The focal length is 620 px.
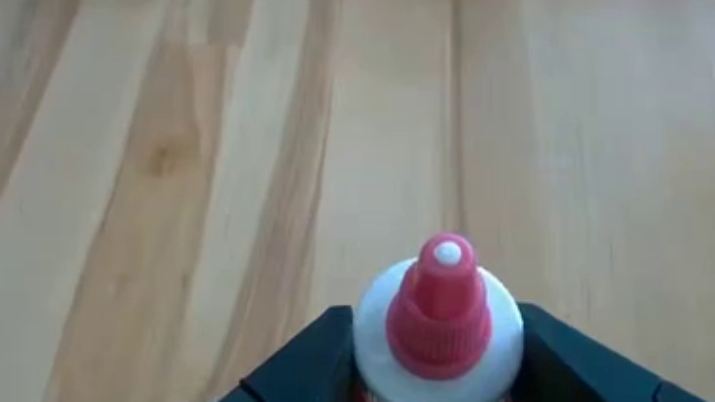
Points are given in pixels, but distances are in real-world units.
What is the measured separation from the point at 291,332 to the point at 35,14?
0.223 m

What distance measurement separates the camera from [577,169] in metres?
0.240

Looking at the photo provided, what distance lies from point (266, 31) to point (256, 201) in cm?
9.7

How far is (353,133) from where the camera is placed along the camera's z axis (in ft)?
0.851

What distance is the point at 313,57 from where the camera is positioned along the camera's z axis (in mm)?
286

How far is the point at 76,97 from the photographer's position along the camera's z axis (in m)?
0.284

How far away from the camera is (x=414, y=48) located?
0.931ft

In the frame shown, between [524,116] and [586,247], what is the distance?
2.55 inches

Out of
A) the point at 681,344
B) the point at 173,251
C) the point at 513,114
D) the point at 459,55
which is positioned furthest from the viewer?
the point at 459,55

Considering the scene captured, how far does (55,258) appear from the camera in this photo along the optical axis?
238mm

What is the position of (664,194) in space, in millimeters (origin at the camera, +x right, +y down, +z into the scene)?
(118, -3, 230)

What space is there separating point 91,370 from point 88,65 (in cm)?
15.1

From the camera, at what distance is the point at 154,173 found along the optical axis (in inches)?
10.11

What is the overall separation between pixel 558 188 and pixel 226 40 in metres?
0.167

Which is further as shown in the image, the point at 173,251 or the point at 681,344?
the point at 173,251

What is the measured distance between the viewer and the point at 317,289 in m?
0.221

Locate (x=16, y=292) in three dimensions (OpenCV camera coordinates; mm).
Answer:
(-126, 34, 231)

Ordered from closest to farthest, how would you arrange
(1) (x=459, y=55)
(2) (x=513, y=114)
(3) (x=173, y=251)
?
(3) (x=173, y=251), (2) (x=513, y=114), (1) (x=459, y=55)

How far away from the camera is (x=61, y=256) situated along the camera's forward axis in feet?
0.782

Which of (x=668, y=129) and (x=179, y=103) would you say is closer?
(x=668, y=129)

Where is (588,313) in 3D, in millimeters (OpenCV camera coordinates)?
(80, 39, 207)

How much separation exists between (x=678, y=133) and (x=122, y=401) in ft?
0.762

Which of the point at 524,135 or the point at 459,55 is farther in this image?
the point at 459,55
